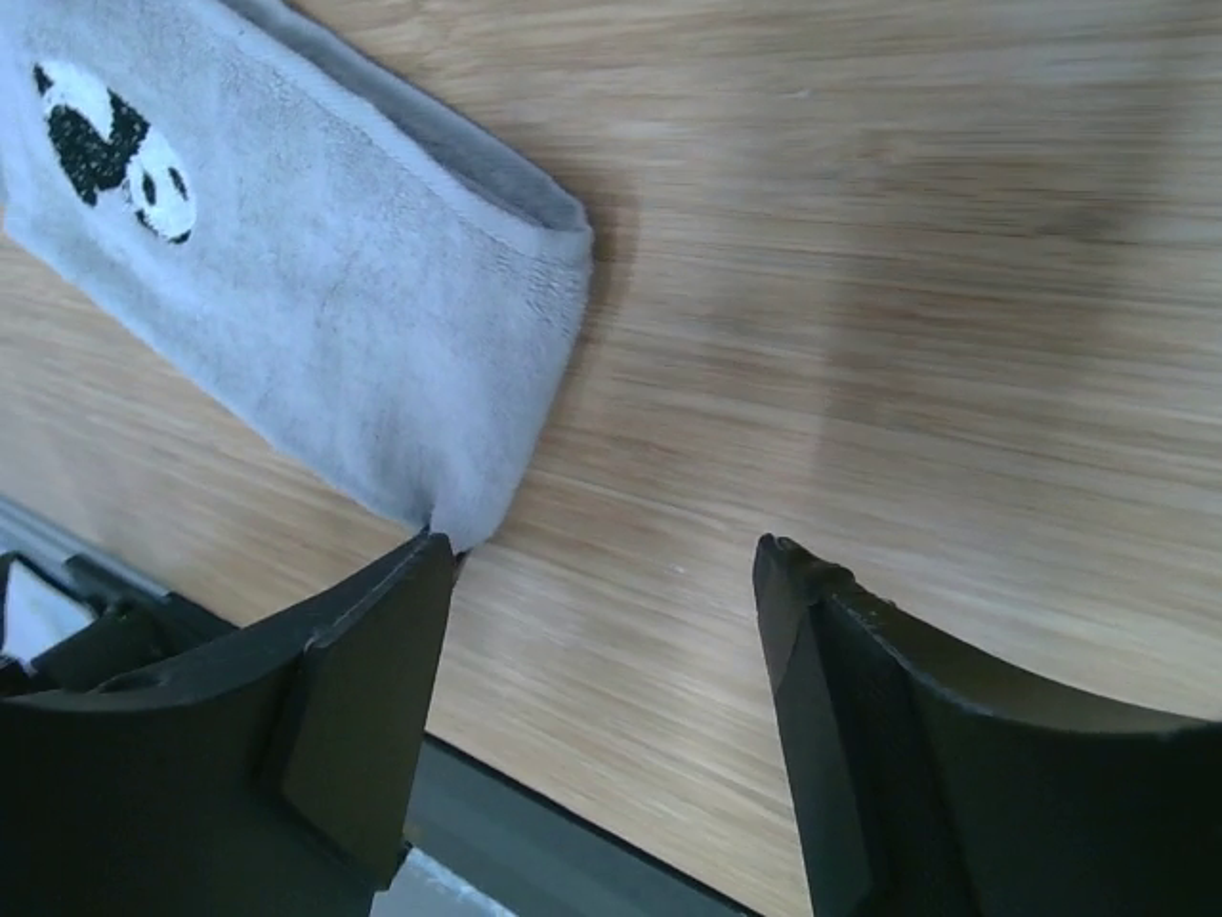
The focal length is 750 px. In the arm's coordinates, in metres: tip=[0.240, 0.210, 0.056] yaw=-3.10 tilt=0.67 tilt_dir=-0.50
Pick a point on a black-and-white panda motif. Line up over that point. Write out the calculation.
Black-and-white panda motif: at (107, 148)
Where the gripper would land: (707, 451)
Gap right in the image ≈ -0.204 m
Gap up in the image ≈ 0.055 m
Image right, in the arm's axes = (cos(yaw), sin(yaw)) = (cos(-3.10), sin(-3.10)) = (-0.999, -0.042)
Image up, in the arm's axes = (-sin(yaw), cos(yaw)) = (0.042, -0.999)
Move = gap right × image right + gap up × image up = -0.204 × (-0.999, -0.042) + 0.055 × (0.042, -0.999) = (0.206, -0.046) m
Target = tip + move = (0.240, 0.210) + (0.206, -0.046) = (0.446, 0.164) m
Length of the move = √(0.206² + (-0.046)²) = 0.211 m
Lined up before the move (within 0.02 m)? 0.211 ≥ 0.02, so no
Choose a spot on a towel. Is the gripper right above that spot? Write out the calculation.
Towel: at (346, 258)
Where the gripper would land: (707, 451)
Gap right in the image ≈ -0.103 m
Gap up in the image ≈ 0.034 m
Image right, in the arm's axes = (cos(yaw), sin(yaw)) = (cos(-3.10), sin(-3.10)) = (-0.999, -0.042)
Image up, in the arm's axes = (-sin(yaw), cos(yaw)) = (0.042, -0.999)
Move = gap right × image right + gap up × image up = -0.103 × (-0.999, -0.042) + 0.034 × (0.042, -0.999) = (0.104, -0.030) m
Target = tip + move = (0.240, 0.210) + (0.104, -0.030) = (0.344, 0.180) m
Length of the move = √(0.104² + (-0.030)²) = 0.108 m
Lined up (within 0.02 m)? 0.108 ≥ 0.02, so no
